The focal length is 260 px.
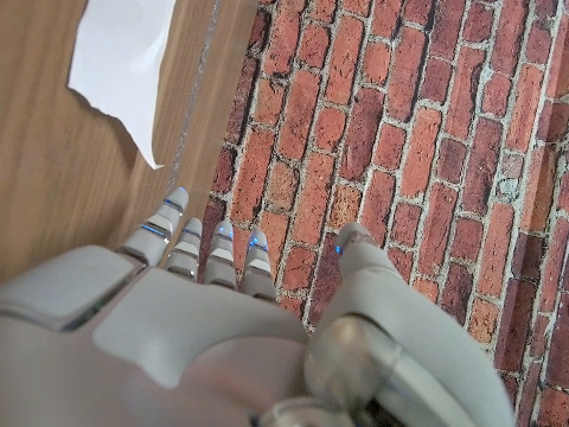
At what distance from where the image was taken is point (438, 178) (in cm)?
60.3

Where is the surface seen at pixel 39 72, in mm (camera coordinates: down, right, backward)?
(-50, -94, -92)

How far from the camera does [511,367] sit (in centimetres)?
60.5

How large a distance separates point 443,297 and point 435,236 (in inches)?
4.68

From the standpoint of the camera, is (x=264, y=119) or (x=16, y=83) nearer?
(x=16, y=83)

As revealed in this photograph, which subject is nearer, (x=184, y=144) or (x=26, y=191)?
(x=26, y=191)

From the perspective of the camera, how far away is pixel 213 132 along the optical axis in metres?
0.428

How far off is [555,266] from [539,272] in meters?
0.035

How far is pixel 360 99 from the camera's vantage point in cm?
58.8

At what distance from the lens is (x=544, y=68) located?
65.2cm

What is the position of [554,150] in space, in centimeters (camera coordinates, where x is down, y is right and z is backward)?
(-12.5, 57.8, -64.5)

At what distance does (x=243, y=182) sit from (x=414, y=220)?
0.368 meters

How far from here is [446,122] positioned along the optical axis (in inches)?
24.08

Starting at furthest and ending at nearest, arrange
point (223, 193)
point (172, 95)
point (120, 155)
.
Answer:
point (223, 193)
point (172, 95)
point (120, 155)

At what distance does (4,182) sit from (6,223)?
0.051 ft

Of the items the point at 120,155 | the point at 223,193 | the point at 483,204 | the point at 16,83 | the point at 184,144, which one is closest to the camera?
the point at 16,83

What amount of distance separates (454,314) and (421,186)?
259mm

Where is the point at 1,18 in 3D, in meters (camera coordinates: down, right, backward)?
(-0.057, -0.090, -0.076)

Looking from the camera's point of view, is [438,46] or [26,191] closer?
[26,191]

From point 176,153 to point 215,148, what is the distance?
212 millimetres

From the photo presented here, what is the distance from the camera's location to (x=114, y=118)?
0.480ft

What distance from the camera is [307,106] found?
57.3 cm

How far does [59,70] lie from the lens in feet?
0.332
